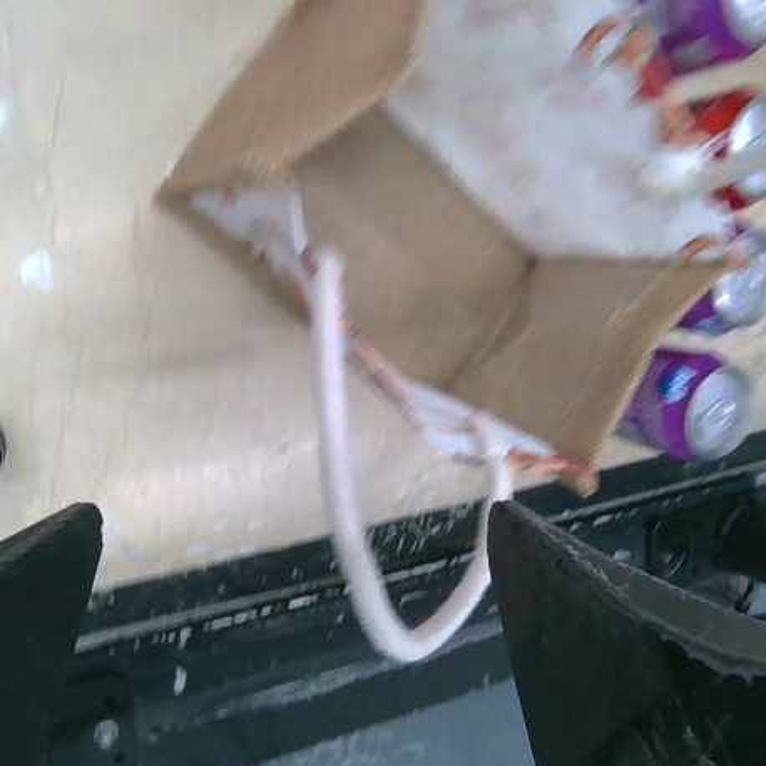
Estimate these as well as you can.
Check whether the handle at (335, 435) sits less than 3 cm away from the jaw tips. no
